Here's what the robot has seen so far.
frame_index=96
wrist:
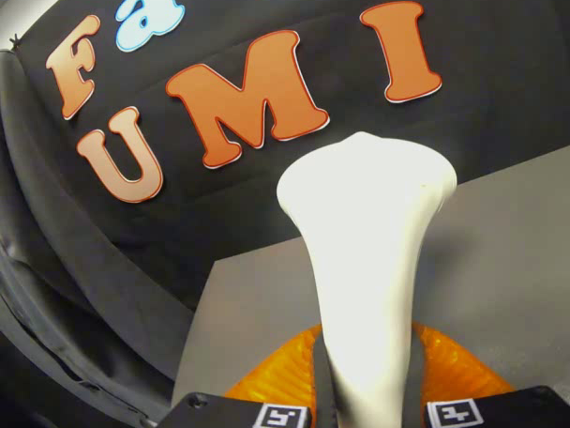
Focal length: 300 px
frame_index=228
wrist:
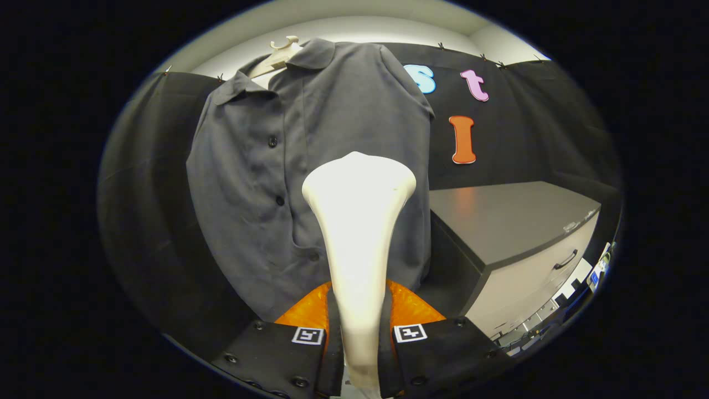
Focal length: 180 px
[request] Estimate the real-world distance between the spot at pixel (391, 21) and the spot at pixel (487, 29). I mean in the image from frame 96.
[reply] ~222 mm
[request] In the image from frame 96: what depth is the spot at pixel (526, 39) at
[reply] ~404 mm
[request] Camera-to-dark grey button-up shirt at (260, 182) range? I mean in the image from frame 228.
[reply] ~245 mm
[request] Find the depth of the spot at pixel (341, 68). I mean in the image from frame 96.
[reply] ~543 mm
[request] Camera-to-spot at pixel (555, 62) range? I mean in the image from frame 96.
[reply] ~407 mm
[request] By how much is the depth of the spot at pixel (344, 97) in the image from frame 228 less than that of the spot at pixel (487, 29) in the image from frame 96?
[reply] 206 mm
